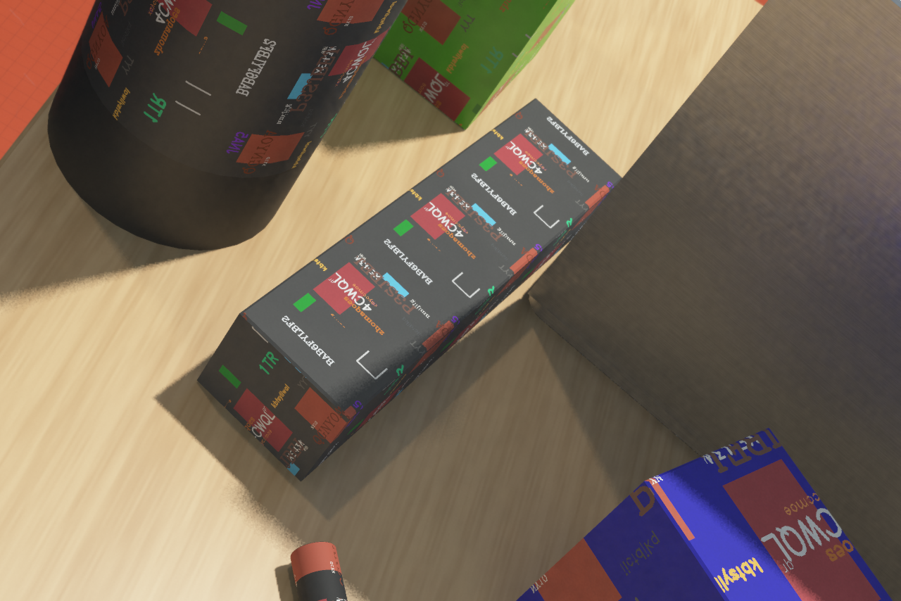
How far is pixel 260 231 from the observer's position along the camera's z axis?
0.567 metres

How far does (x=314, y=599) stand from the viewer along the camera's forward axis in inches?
18.57

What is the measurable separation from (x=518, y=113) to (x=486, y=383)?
0.362 feet

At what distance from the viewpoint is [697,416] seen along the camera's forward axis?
1.932 ft

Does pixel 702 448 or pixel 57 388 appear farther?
pixel 702 448

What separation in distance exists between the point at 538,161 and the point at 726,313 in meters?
0.104

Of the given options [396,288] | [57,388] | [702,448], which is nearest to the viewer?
[57,388]

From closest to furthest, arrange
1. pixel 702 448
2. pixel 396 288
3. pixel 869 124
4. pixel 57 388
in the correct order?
pixel 869 124 → pixel 57 388 → pixel 396 288 → pixel 702 448

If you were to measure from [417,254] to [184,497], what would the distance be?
0.117 m

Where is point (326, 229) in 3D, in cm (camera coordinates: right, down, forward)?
(-4.6, -2.6, 58.4)

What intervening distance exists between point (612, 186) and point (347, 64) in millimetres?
155

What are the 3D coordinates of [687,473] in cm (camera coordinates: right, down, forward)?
(6.9, 5.0, 46.0)

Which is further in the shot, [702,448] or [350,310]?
[702,448]

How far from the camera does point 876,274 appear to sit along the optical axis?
0.482 meters

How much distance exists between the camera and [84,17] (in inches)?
63.54

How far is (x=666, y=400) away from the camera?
23.38 inches

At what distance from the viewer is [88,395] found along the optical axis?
49.2cm

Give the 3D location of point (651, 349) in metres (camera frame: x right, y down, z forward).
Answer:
(0.073, 0.018, 0.578)

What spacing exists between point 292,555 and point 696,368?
170 millimetres

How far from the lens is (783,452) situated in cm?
48.6

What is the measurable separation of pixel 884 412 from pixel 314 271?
7.60 inches

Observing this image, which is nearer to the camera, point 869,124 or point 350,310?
point 869,124

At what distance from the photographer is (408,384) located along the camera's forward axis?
553mm
